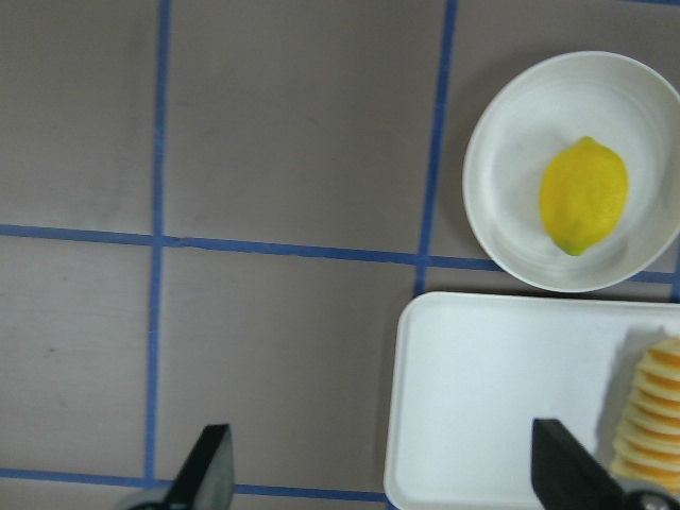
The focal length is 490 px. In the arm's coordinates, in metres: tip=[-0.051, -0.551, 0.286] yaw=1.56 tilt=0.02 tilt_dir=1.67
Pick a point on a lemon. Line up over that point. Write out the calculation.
Lemon: pixel (584, 186)
Where the gripper would land: (350, 288)
Gap right in the image ~ 0.177 m
Gap up in the image ~ 0.085 m
Image right, in the arm's axes = (cos(yaw), sin(yaw)) = (cos(1.56), sin(1.56)) = (0.011, 1.000)
Image up, in the arm's axes = (-sin(yaw), cos(yaw)) = (-1.000, 0.011)
Move = gap right * image right + gap up * image up = 0.177 * (0.011, 1.000) + 0.085 * (-1.000, 0.011) = (-0.083, 0.178) m
Goal = tip + move = (-0.051, -0.551) + (-0.083, 0.178) = (-0.134, -0.373) m
Length of the move = sqrt((-0.083)**2 + 0.178**2) = 0.196 m
Lined up before moving (within 0.02 m)? 0.196 >= 0.02, so no
